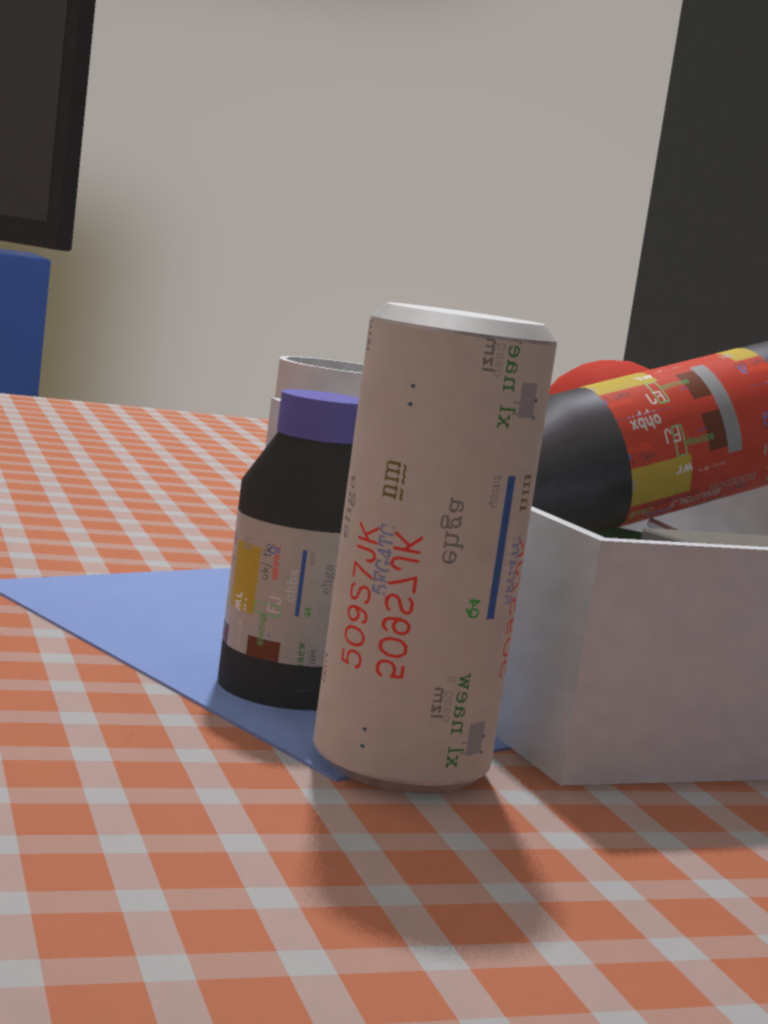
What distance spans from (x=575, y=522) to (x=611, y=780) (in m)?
0.136

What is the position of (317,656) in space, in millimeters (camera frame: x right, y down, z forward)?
(-21, 46, 458)

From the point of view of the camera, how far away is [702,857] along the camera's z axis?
387mm

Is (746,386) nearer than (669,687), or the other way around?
(669,687)

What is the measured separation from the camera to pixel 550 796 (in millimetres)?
417

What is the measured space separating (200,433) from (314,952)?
31.98 inches

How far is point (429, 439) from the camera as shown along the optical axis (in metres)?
0.381

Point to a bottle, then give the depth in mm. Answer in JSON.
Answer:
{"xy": [656, 441], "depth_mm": 537}

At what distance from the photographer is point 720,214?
16.910 ft

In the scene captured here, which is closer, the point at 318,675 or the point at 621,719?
the point at 621,719

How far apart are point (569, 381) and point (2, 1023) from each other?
42.7cm

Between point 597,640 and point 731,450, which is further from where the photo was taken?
point 731,450

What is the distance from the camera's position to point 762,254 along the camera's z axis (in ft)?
16.099

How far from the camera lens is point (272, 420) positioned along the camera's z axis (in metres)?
0.677

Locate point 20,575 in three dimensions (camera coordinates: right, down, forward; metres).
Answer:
(-0.150, 0.026, 0.587)

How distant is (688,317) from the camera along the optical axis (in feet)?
17.397

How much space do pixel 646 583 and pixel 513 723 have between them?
0.066m

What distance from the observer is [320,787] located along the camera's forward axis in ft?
1.309
